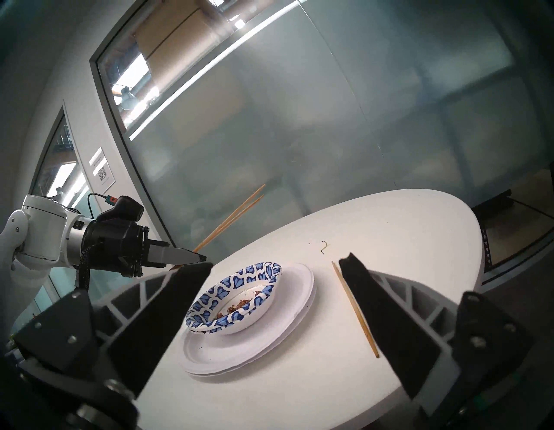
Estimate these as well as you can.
Question: what depth is the spot at pixel (150, 179) at
Report lengths in cm.
Answer: ~132.9 cm.

Question: How far off is the spot at pixel (145, 28) from whoever took this picture in cm?
Answer: ~110.2 cm.

Question: Looking at this photo, is the spot at pixel (139, 148) or the spot at pixel (229, 39) farther from where the picture was taken?
Answer: The spot at pixel (139, 148).

